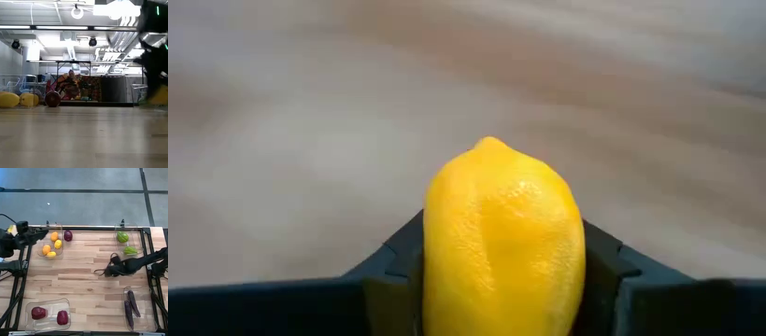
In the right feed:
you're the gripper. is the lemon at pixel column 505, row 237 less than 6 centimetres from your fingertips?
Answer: Yes
